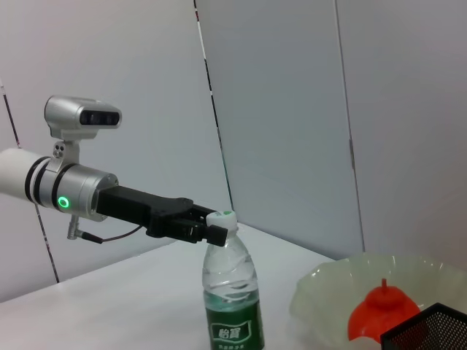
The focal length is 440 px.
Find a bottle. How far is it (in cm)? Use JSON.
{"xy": [232, 291], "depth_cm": 44.5}
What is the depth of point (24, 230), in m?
0.849
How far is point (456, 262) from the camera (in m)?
0.568
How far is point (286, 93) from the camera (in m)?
0.775
